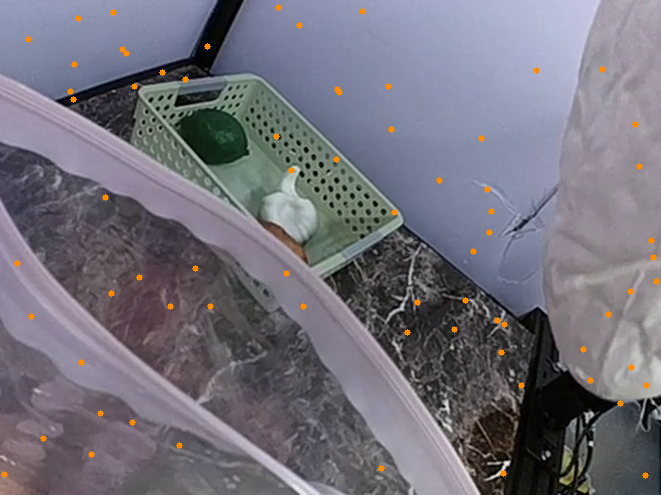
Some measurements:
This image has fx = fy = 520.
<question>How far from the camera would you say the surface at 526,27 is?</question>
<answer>Depth: 635 mm.</answer>
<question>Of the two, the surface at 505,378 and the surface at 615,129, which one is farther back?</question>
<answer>Looks like the surface at 505,378.</answer>
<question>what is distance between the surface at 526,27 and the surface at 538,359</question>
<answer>It's about 482 mm.</answer>
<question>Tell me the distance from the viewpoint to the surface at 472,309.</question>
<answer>Somewhere near 720 mm.</answer>
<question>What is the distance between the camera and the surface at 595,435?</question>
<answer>I'd estimate 668 mm.</answer>
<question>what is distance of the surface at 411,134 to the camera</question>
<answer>It's roughly 780 mm from the lens.</answer>
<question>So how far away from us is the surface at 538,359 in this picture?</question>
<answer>It's 715 mm away.</answer>
